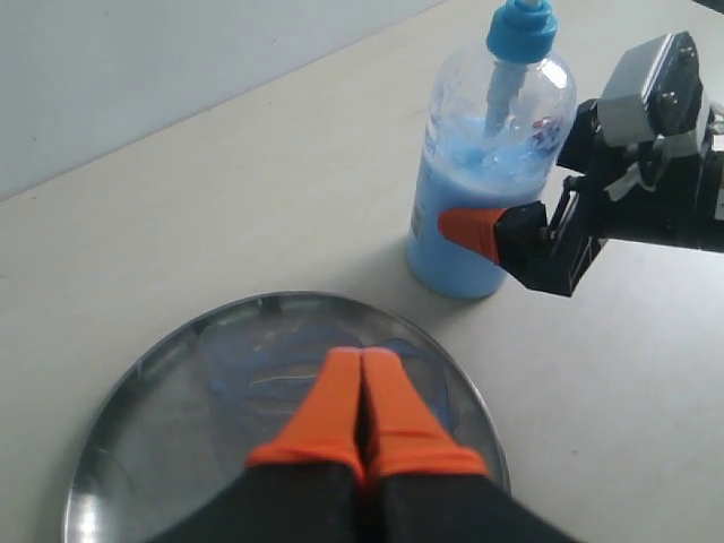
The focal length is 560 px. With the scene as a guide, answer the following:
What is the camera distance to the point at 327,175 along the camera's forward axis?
52.2cm

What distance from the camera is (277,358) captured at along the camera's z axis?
1.318ft

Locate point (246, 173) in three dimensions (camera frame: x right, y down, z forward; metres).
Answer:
(-0.107, -0.068, 0.524)

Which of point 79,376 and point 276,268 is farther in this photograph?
point 276,268

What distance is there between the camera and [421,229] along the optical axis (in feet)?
1.318

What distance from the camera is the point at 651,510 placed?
34.5 cm

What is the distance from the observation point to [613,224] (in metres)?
0.300

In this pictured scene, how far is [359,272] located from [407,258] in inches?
1.62

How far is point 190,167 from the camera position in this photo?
527mm

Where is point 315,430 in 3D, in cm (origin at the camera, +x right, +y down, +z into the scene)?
(-0.7, 2.8, 8.3)

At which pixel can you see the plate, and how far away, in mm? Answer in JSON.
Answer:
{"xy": [126, 442], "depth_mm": 359}

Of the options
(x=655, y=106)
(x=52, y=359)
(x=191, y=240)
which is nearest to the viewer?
(x=655, y=106)

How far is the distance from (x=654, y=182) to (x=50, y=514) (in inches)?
15.19

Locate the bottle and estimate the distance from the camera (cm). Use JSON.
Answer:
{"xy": [470, 192], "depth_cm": 33.8}

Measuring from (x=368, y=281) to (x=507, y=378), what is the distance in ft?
0.421

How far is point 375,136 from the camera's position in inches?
21.98

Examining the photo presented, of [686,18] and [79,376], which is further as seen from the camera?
[686,18]

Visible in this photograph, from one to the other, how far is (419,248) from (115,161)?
308 mm

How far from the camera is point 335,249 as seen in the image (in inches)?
18.40
